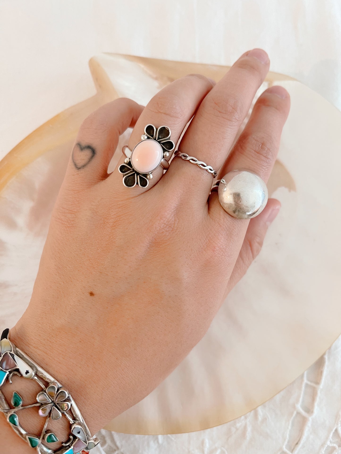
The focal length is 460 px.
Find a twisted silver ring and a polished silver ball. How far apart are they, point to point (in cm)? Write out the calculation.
Twisted silver ring: at (197, 162), depth ≈ 19.0 cm
Polished silver ball: at (242, 194), depth ≈ 18.2 cm
Difference in the image plane ≈ 2.2 cm
Depth difference = 19.0 - 18.2 = 0.8 cm
Straight-line distance = √(difference in the image plane² + depth difference²) = √(2.2² + 0.8²) = 2.3 cm
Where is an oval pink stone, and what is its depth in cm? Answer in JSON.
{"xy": [147, 156], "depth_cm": 17.7}
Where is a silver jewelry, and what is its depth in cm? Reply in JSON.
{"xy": [146, 156], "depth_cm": 17.7}
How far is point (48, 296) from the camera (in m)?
0.191
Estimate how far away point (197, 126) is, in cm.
19.4
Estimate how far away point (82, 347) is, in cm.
18.1
